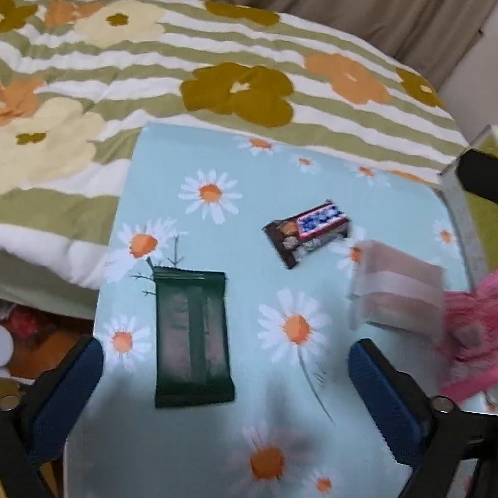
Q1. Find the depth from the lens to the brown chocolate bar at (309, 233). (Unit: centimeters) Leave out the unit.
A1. 24.2

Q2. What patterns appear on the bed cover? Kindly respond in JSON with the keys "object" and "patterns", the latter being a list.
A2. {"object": "bed cover", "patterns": ["stripes", "flowers"]}

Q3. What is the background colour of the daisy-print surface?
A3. Light blue

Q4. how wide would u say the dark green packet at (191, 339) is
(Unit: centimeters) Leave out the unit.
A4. 5.0

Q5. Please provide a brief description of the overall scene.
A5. Several small wrapped items rest on a surface decorated with flowers, with a pink item at the right edge. A bed with a patterned cover lies behind it. Two dark gripper fingers extend into view from the lower corners.

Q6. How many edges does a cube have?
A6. Twelve edges

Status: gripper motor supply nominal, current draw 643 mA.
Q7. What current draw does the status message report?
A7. 643 mA

